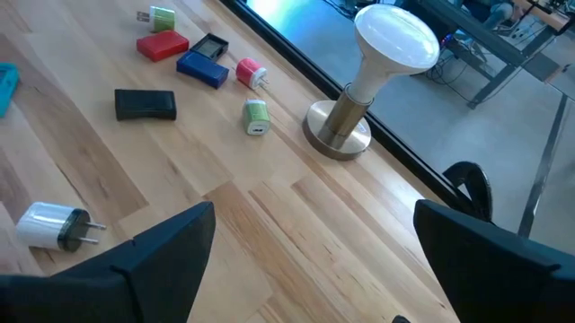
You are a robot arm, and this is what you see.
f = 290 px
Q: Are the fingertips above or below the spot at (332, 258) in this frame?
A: The fingertips appear above the spot at (332, 258) in the frame.
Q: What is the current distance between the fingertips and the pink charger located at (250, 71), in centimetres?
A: My estimate: 34 cm.
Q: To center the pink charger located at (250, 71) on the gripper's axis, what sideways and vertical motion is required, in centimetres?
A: To center the pink charger located at (250, 71) on the tool axis, the gripper moves 7 cm to the left and 3 cm up.
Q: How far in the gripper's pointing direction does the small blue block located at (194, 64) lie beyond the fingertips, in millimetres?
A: Looks like 318 mm.
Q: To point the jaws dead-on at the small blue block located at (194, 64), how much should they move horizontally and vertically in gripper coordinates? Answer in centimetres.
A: Move 15 cm to the left and 4 cm up.
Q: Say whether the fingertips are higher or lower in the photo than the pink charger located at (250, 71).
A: In the photo, the fingertips appear lower than the pink charger located at (250, 71).
